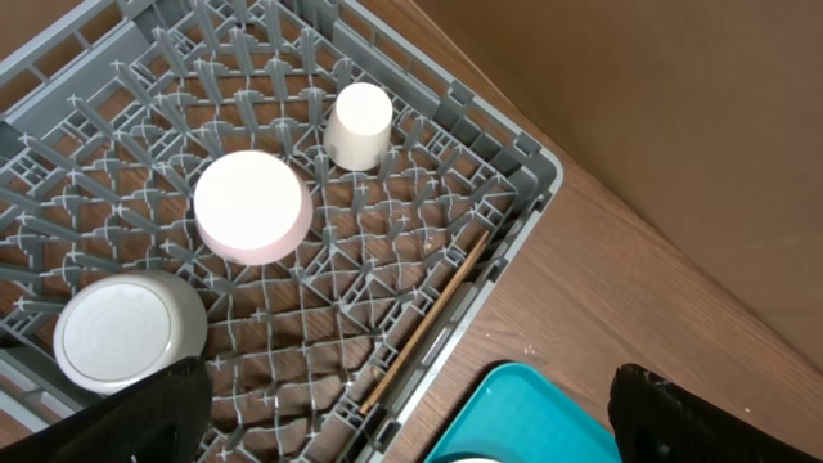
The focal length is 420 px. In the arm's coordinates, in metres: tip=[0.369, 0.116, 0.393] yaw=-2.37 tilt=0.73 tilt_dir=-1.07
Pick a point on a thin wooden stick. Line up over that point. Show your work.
Thin wooden stick: at (472, 256)
Spot straight below the gripper: (328, 343)
Error right in the picture ≈ 0.165 m
Error up in the picture ≈ 0.103 m
Picture right, in the arm's axes = (cos(yaw), sin(yaw)) = (cos(-2.37), sin(-2.37)) = (-0.717, -0.697)
Picture up, in the arm's axes = (-sin(yaw), cos(yaw)) = (0.697, -0.717)
Move = error right * picture right + error up * picture up = 0.165 * (-0.717, -0.697) + 0.103 * (0.697, -0.717) = (-0.047, -0.189) m
Target = tip + move = (0.369, 0.116) + (-0.047, -0.189) = (0.322, -0.073) m
Distance to move = sqrt((-0.047)^2 + (-0.189)^2) = 0.195 m
Already lined up (within 0.02 m)? 0.195 >= 0.02, so no
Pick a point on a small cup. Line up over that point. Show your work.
Small cup: at (133, 327)
Spot straight below the gripper: (328, 343)
Error right in the picture ≈ -0.168 m
Error up in the picture ≈ 0.013 m
Picture right, in the arm's axes = (cos(yaw), sin(yaw)) = (cos(-2.37), sin(-2.37)) = (-0.717, -0.697)
Picture up, in the arm's axes = (-sin(yaw), cos(yaw)) = (0.697, -0.717)
Move = error right * picture right + error up * picture up = -0.168 * (-0.717, -0.697) + 0.013 * (0.697, -0.717) = (0.130, 0.108) m
Target = tip + move = (0.369, 0.116) + (0.130, 0.108) = (0.499, 0.224) m
Distance to move = sqrt(0.130^2 + 0.108^2) = 0.169 m
Already lined up (within 0.02 m)? 0.169 >= 0.02, so no
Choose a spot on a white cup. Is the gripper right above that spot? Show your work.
White cup: at (252, 197)
Spot straight below the gripper: (328, 343)
Error right in the picture ≈ -0.083 m
Error up in the picture ≈ 0.137 m
Picture right, in the arm's axes = (cos(yaw), sin(yaw)) = (cos(-2.37), sin(-2.37)) = (-0.717, -0.697)
Picture up, in the arm's axes = (-sin(yaw), cos(yaw)) = (0.697, -0.717)
Move = error right * picture right + error up * picture up = -0.083 * (-0.717, -0.697) + 0.137 * (0.697, -0.717) = (0.155, -0.040) m
Target = tip + move = (0.369, 0.116) + (0.155, -0.040) = (0.524, 0.076) m
Distance to move = sqrt(0.155^2 + (-0.040)^2) = 0.160 m
Lined up (within 0.02 m)? 0.160 >= 0.02, so no
